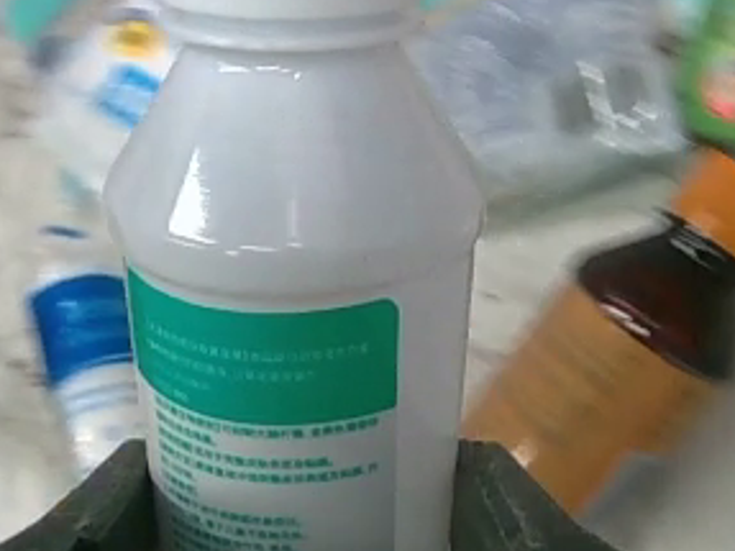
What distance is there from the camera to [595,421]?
0.710ft

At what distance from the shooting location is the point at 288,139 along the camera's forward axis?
0.337 feet

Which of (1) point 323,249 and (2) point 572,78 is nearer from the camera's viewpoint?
(1) point 323,249

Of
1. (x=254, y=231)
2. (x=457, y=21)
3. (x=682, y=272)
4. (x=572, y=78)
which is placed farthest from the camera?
(x=457, y=21)

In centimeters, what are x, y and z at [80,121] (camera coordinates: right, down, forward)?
(-9.3, -5.0, 32.9)

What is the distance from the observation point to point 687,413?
0.218 meters

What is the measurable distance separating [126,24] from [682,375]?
0.210 meters

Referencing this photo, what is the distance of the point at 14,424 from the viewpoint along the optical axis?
0.387 meters

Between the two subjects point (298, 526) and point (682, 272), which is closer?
point (298, 526)

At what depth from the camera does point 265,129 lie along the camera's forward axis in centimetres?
10.3

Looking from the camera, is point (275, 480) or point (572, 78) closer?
point (275, 480)

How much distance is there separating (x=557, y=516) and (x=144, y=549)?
0.051m

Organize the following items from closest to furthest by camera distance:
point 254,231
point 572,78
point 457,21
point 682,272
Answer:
1. point 254,231
2. point 682,272
3. point 572,78
4. point 457,21

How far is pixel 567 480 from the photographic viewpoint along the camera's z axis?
220 mm

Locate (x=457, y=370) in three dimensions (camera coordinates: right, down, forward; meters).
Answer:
(0.011, 0.012, 0.124)

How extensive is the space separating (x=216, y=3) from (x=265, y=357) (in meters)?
0.036

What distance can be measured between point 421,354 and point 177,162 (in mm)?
34

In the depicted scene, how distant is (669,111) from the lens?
0.767ft

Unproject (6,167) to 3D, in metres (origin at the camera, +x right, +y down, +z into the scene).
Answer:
(-0.145, -0.043, 0.407)

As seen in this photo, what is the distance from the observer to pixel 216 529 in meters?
0.119

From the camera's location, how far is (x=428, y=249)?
0.354 feet

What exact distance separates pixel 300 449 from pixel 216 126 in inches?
1.44
